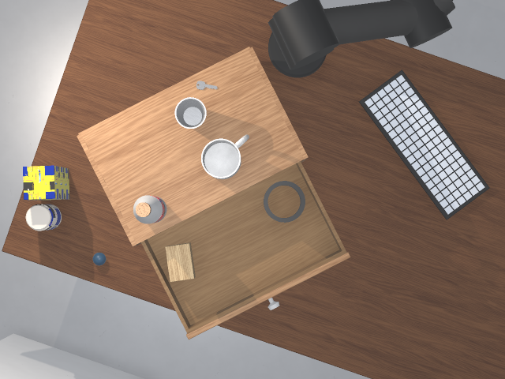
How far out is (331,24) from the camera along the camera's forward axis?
7.711 ft

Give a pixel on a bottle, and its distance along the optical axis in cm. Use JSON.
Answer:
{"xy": [149, 209], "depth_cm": 216.4}

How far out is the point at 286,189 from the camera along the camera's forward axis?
2.499 metres

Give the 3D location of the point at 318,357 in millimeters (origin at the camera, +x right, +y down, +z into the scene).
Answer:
(160, 408, 2611)

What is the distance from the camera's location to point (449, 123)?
2.620 metres

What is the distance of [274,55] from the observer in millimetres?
2588

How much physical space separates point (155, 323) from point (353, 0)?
44.82 inches

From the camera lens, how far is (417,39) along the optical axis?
8.067 feet

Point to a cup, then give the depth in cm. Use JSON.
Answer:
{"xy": [190, 113], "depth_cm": 239.5}

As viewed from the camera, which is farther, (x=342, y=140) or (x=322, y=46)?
(x=342, y=140)

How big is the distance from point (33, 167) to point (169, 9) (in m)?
0.526

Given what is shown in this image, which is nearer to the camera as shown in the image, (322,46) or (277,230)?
(322,46)

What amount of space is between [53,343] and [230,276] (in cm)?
93.9

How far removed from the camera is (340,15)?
93.14 inches

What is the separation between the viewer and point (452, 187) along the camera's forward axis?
102.39 inches

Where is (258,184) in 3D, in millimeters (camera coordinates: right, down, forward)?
(14, -12, 2499)

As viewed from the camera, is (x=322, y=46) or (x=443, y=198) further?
(x=443, y=198)

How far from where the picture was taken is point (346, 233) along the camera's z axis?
2616mm

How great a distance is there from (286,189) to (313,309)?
32.1cm
